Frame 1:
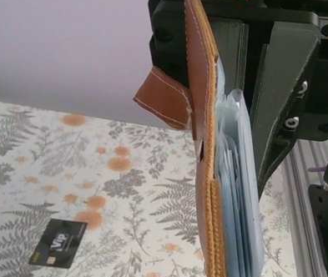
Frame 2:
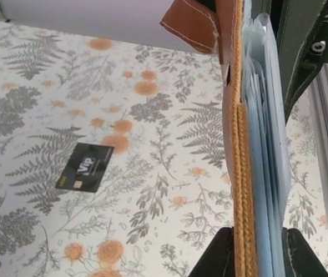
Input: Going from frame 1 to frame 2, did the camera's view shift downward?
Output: yes
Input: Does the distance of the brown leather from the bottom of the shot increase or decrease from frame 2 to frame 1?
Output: decrease
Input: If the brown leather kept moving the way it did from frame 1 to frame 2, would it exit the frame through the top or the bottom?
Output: the top
